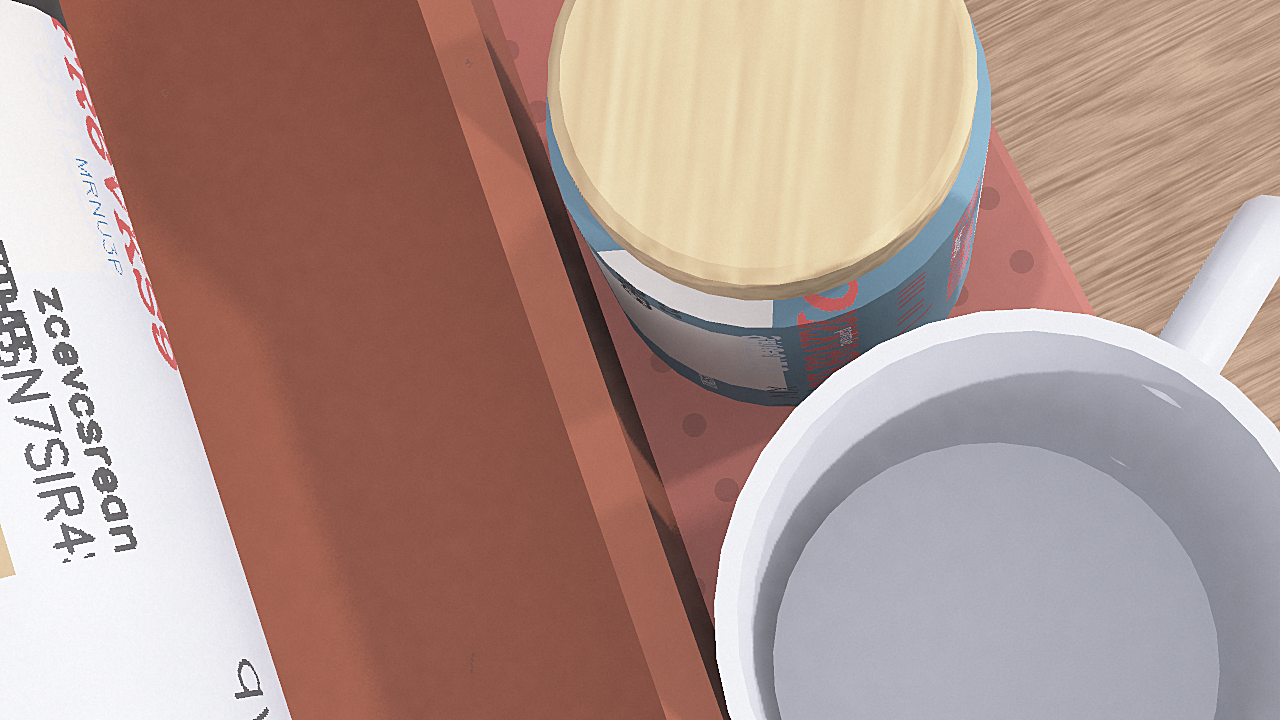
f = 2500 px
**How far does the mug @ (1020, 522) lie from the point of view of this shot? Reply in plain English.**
The camera is 17.0 inches from the mug @ (1020, 522).

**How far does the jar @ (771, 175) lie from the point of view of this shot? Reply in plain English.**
The camera is 13.7 inches from the jar @ (771, 175).

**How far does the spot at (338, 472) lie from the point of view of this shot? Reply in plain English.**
The camera is 17.6 inches from the spot at (338, 472).

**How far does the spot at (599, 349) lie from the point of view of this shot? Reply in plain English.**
The camera is 15.4 inches from the spot at (599, 349).

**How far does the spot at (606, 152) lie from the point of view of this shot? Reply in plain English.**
The camera is 13.8 inches from the spot at (606, 152).

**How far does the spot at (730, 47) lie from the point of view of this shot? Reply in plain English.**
The camera is 13.9 inches from the spot at (730, 47).

